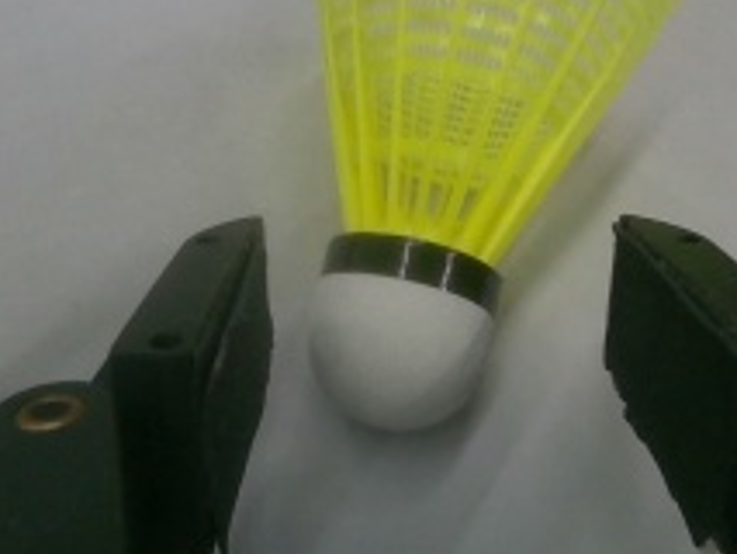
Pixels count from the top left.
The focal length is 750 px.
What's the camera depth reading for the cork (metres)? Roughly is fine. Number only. 0.10
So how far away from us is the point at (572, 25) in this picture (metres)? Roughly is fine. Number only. 0.11
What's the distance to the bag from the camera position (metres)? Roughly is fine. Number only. No bag in this image.
